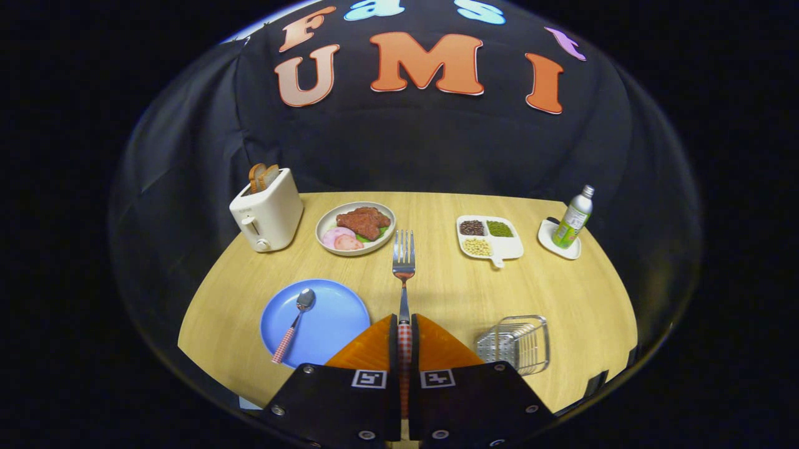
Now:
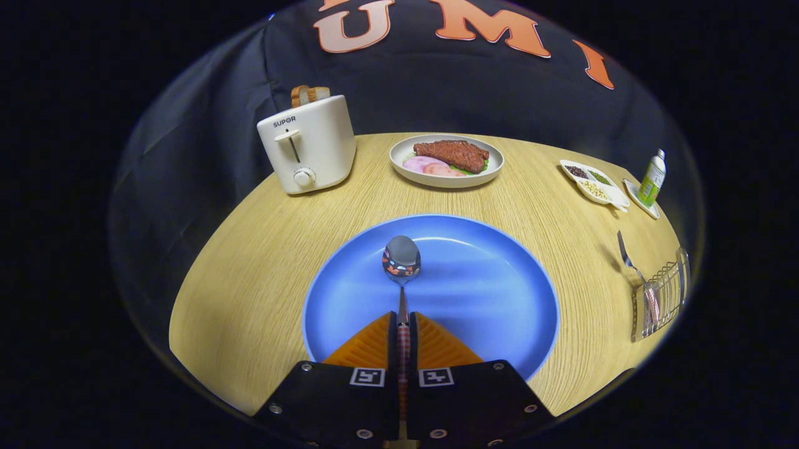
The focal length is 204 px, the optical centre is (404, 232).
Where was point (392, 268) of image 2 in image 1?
[299, 305]
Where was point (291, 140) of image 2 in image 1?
[251, 223]
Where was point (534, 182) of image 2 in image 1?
[420, 244]
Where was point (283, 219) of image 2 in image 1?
[252, 269]
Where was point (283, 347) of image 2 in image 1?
[252, 341]
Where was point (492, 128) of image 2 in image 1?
[419, 182]
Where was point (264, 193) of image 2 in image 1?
[241, 245]
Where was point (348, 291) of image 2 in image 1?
[281, 316]
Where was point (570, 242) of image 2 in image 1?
[421, 297]
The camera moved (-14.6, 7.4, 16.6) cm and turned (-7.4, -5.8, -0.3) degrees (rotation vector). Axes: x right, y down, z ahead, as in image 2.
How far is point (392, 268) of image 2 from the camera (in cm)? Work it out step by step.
Same point in image 1: (299, 305)
Lens distortion: too large to triangulate
Depth by eye ≈ 18.1 cm
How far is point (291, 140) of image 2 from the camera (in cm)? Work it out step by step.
Same point in image 1: (251, 223)
Lens distortion: too large to triangulate
Depth by eye ≈ 22.4 cm
